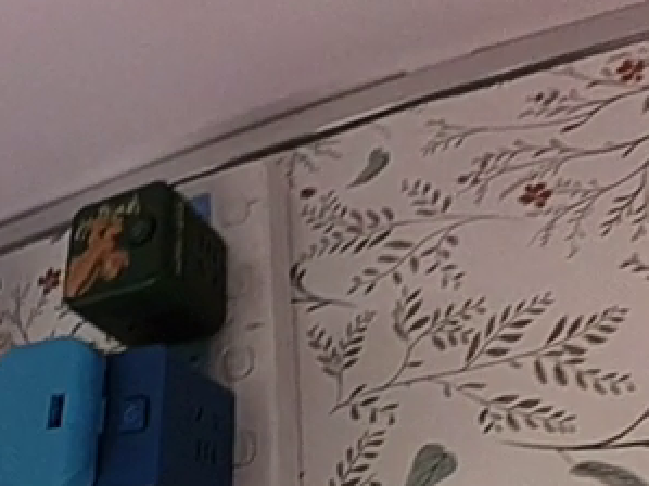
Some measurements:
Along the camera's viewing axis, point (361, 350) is 34.9cm out.
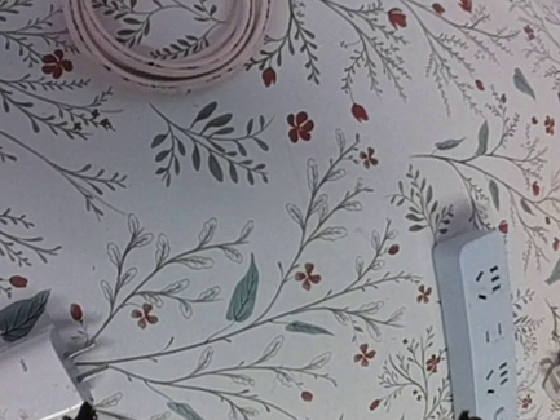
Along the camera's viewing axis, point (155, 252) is 20.2cm out.
